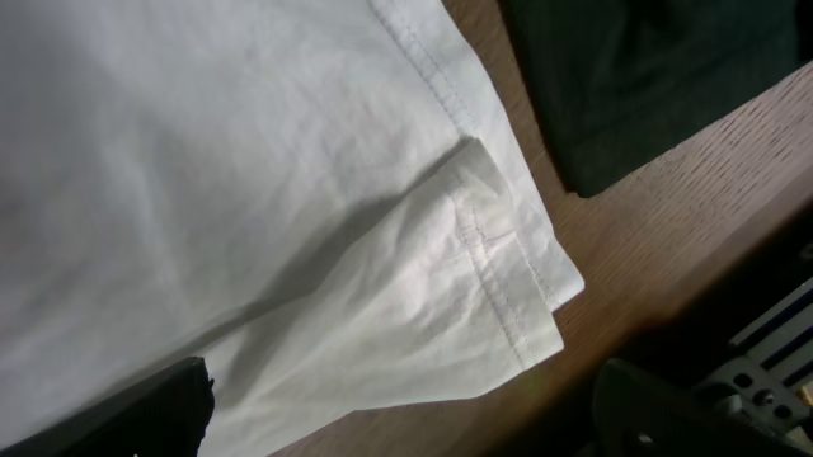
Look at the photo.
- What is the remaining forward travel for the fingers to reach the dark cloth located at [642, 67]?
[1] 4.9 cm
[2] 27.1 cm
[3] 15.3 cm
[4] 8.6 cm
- 4
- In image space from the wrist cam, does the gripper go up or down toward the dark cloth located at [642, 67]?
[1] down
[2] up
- 2
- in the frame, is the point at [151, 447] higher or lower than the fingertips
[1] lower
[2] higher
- 1
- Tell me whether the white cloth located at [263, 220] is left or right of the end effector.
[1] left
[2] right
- 1
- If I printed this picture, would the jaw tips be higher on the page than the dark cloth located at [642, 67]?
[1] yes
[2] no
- 2
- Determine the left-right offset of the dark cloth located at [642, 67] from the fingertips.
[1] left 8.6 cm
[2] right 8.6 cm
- 2
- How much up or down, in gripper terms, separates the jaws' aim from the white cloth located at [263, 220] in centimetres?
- Up 0.5 cm.
